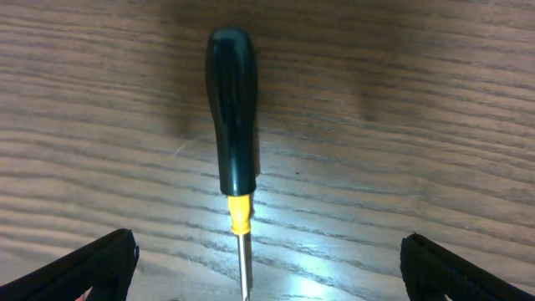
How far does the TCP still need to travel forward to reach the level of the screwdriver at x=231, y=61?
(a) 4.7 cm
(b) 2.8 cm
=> a
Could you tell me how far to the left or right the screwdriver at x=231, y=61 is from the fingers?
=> left by 1.5 cm
